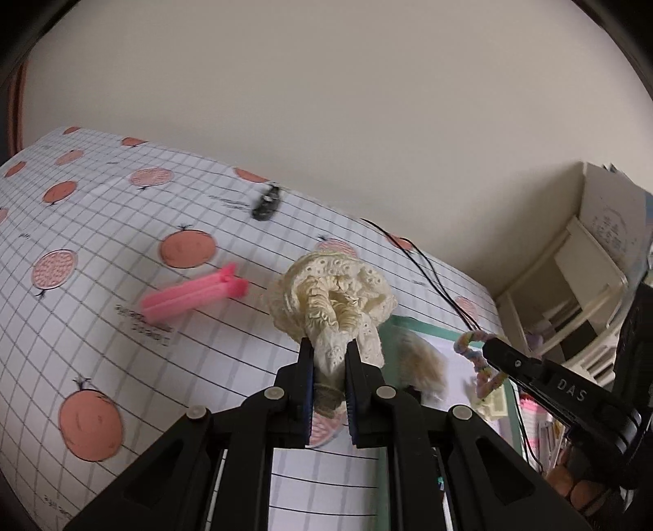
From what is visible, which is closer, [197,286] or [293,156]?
[197,286]

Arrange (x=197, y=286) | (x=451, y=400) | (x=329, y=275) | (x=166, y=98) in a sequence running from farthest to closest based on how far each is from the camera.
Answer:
(x=166, y=98) > (x=451, y=400) > (x=197, y=286) > (x=329, y=275)

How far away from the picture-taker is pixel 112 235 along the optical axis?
218 mm

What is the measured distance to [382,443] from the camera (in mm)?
65

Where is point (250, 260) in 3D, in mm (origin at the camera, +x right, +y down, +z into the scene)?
(-87, -24, 284)

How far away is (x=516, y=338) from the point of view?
441 mm

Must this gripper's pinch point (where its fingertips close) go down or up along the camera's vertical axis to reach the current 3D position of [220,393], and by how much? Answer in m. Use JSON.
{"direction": "down", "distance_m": 0.058}

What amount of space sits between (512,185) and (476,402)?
40.8 centimetres

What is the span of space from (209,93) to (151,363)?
1.490ft

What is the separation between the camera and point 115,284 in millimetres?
190

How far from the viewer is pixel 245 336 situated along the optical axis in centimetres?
22.3

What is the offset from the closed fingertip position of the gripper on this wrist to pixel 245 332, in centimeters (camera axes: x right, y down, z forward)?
(-7.5, 1.4, 9.6)

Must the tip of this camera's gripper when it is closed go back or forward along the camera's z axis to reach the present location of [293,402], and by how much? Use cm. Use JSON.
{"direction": "back", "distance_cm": 5.8}

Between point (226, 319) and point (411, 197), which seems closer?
point (226, 319)

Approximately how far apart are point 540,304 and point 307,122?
0.763 metres

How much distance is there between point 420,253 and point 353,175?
19.1cm

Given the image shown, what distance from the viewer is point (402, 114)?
33.7 centimetres

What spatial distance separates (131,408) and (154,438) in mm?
31

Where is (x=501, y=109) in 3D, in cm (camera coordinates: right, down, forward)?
(31.0, -30.2, 27.9)

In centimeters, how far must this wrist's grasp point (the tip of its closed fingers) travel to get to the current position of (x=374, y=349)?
2.7

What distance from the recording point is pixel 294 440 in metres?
0.064

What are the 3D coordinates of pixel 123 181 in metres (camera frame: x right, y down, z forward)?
(-0.315, -0.155, 0.274)

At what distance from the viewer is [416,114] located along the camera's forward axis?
0.331 m

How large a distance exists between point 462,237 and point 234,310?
1.528 feet

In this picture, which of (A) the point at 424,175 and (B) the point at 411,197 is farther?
(B) the point at 411,197

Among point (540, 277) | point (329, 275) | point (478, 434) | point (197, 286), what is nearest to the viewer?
point (478, 434)

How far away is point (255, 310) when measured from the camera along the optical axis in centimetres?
24.5
